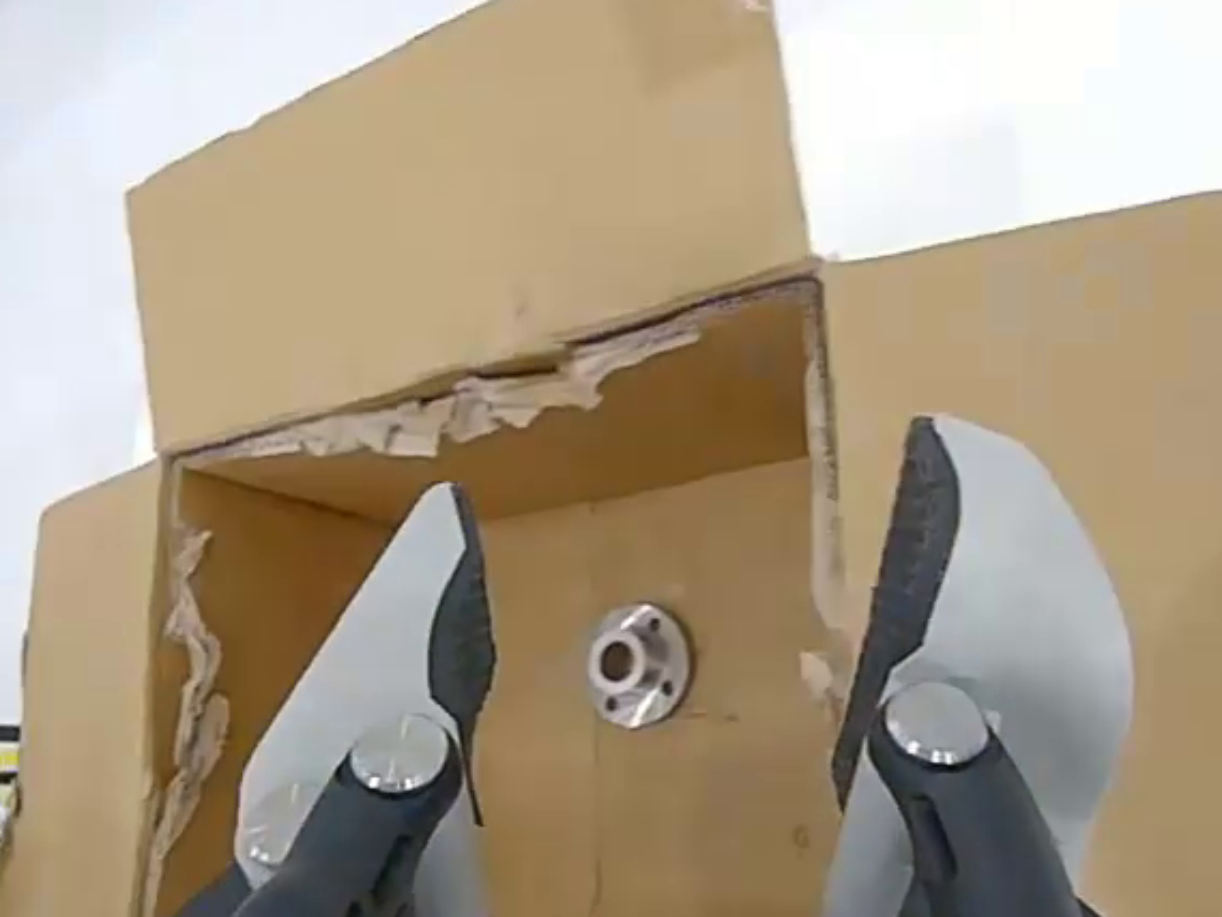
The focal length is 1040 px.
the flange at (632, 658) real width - 5.0 cm
